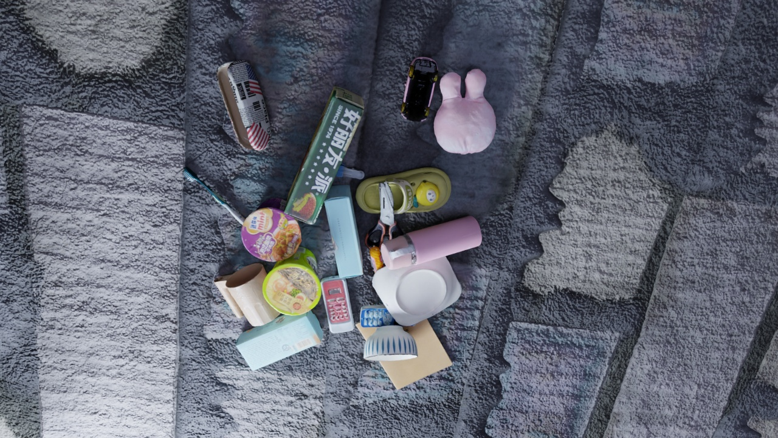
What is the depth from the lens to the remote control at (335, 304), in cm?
120.9
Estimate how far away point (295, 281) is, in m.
1.065
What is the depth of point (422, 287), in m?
1.151
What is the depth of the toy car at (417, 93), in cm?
104.0
